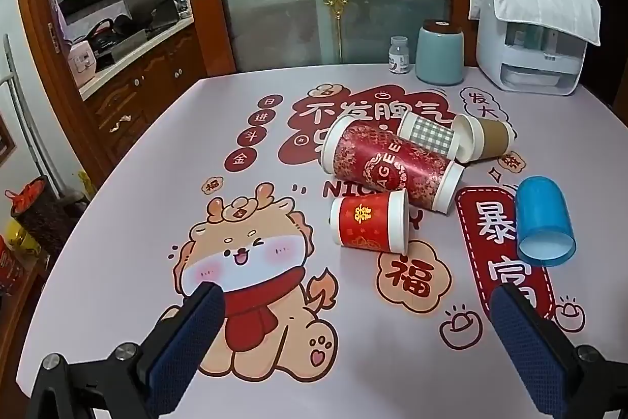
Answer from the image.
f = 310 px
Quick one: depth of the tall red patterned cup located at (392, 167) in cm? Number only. 36.4
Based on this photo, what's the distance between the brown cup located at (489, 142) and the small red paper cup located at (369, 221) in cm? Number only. 23.4
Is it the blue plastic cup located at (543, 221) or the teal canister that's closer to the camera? blue plastic cup
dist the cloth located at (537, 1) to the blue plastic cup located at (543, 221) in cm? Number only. 49.0
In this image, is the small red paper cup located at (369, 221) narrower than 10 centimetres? Yes
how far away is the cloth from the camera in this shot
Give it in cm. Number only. 46.7
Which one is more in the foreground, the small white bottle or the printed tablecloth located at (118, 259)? printed tablecloth
